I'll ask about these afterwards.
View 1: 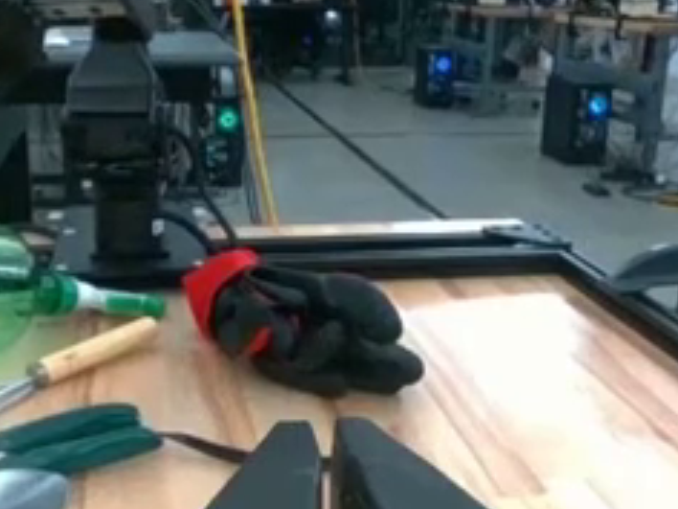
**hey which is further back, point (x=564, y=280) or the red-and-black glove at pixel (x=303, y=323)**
Point (x=564, y=280)

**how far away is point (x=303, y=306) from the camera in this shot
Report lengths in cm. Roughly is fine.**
58 cm

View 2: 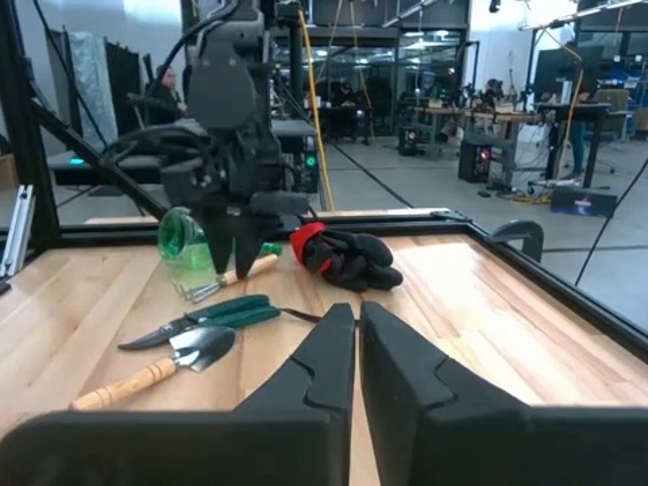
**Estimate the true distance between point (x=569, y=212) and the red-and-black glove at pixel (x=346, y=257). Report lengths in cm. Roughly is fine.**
428 cm

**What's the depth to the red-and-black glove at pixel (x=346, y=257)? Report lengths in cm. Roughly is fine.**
58 cm

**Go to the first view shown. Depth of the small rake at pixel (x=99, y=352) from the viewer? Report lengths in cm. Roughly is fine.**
59 cm

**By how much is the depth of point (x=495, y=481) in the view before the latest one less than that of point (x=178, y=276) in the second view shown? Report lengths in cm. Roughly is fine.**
13 cm

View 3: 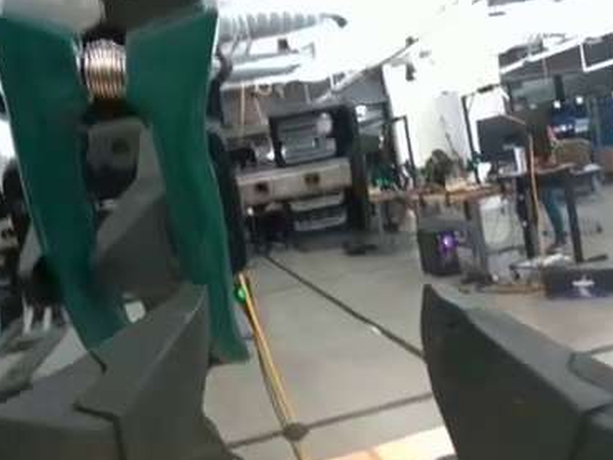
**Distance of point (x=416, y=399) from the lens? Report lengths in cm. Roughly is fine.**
303 cm

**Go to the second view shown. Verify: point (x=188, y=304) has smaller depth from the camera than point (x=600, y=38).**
Yes

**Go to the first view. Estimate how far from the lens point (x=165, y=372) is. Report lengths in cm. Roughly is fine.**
59 cm

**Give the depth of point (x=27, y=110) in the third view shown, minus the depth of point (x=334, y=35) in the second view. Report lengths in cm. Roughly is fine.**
-585 cm

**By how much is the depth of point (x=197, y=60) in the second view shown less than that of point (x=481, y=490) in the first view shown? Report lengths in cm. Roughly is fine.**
7 cm

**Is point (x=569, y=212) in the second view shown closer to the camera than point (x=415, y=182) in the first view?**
Yes

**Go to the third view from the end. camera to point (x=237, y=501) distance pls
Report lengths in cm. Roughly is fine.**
8 cm

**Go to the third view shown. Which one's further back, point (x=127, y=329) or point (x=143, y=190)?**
Point (x=143, y=190)

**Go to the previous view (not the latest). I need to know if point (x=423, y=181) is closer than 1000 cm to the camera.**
Yes

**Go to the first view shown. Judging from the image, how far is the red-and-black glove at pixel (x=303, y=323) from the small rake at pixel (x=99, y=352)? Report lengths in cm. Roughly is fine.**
13 cm

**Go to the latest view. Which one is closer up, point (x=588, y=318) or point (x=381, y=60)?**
Point (x=588, y=318)

